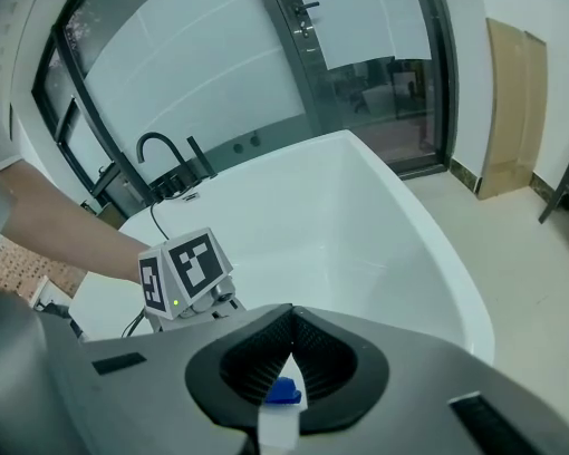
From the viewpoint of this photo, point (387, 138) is 85.9cm away.
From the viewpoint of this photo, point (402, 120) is 76.3cm away.
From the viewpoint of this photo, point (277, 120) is 88.8cm away.
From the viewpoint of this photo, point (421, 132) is 78.0cm away.
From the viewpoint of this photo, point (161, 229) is 85.3cm away.
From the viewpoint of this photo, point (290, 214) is 68.5cm away.
